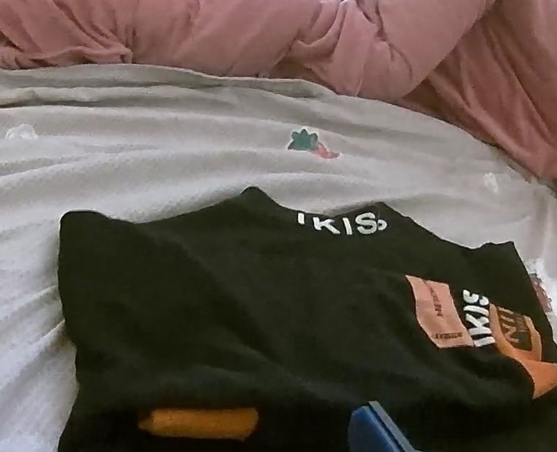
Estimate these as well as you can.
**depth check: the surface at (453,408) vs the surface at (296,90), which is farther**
surface at (296,90)

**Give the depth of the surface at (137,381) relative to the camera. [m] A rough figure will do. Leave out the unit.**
0.17

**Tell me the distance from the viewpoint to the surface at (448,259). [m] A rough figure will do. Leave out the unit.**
0.38

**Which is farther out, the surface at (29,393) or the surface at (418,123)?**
surface at (418,123)

